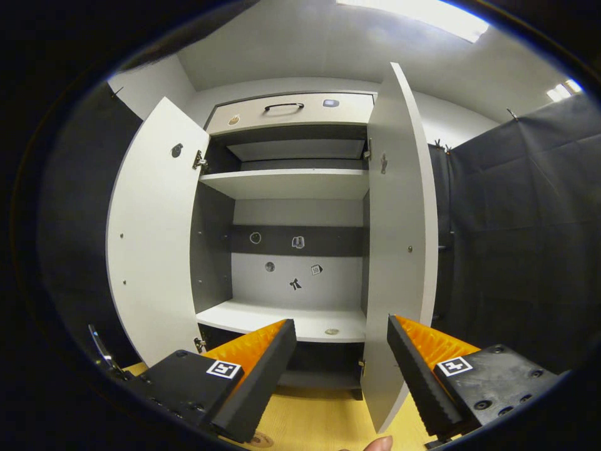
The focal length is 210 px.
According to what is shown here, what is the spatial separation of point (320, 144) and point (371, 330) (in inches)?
24.54

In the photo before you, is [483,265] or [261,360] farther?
[483,265]

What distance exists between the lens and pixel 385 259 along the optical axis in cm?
29.0

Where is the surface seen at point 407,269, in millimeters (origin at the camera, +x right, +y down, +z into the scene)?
(120, 57, 199)

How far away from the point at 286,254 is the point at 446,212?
3.017 ft

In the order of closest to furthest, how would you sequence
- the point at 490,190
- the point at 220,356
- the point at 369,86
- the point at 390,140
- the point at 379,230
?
the point at 220,356 → the point at 390,140 → the point at 379,230 → the point at 490,190 → the point at 369,86

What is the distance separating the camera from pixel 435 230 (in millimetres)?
156

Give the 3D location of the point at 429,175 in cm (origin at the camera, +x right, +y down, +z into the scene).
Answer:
(12.5, -5.9, 16.4)

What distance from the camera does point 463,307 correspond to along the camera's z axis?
706 mm

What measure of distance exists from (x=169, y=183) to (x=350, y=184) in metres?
0.476

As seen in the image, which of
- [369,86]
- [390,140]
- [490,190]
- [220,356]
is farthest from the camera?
[369,86]

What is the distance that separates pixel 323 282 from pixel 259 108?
0.709 metres

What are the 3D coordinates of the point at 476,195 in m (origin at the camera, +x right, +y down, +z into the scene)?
(0.897, -0.189, 0.729)

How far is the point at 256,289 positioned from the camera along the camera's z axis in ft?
2.437

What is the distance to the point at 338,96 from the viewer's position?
0.480 meters

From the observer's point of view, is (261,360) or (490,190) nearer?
(261,360)

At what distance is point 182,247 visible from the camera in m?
0.457

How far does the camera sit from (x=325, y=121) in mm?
467

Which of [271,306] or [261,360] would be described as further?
[271,306]

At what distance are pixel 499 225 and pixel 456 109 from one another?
5.305 ft

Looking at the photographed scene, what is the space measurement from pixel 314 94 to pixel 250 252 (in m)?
0.671

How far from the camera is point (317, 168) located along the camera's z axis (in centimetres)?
74.7

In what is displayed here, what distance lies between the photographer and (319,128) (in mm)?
492
